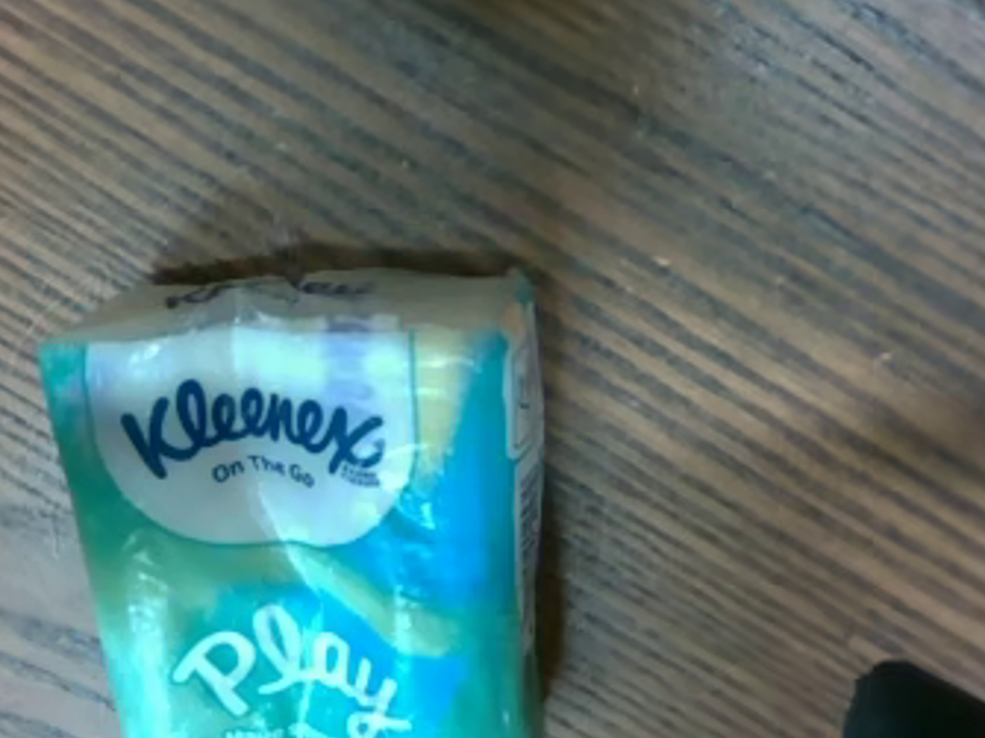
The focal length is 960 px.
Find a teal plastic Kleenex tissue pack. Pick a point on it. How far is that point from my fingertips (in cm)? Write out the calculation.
Where the fingertips would meet: at (392, 707), depth ~ 9.5 cm
Teal plastic Kleenex tissue pack: at (295, 418), depth ~ 9.9 cm
Ahead = object depth - fingertip depth = 9.9 - 9.5 = 0.4 cm
Right of the fingertips ~ -1.0 cm
Down from the fingertips ~ -2.8 cm
Distance = sqrt(ahead**2 + right**2 + down**2) = sqrt(0.4**2 + (-1.0)**2 + (-2.8)**2) = 3.0 cm
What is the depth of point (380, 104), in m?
0.112
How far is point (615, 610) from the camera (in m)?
0.128
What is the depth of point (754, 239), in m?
0.109
